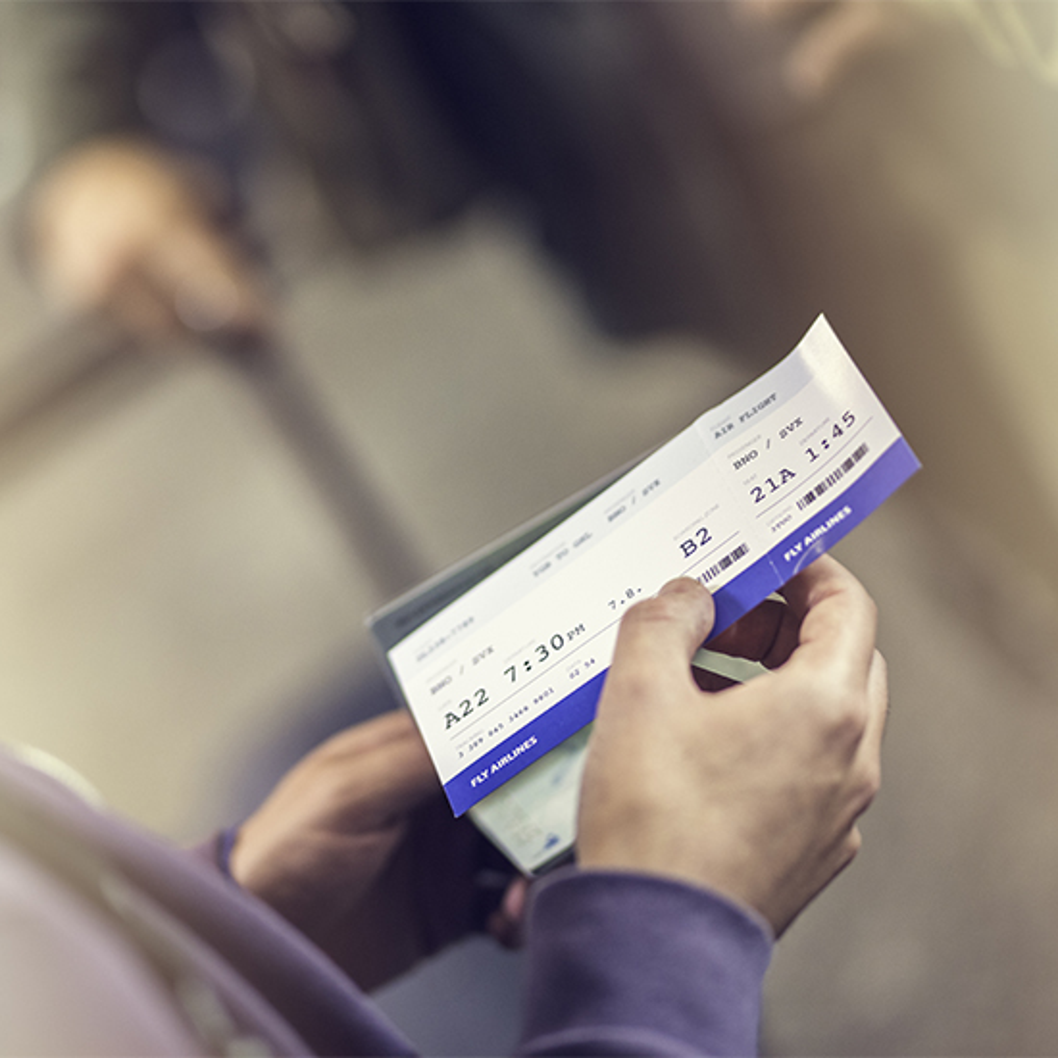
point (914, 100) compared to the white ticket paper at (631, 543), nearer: the white ticket paper at (631, 543)
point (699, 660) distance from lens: 0.39 m
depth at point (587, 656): 0.39 m
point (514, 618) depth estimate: 0.41 m
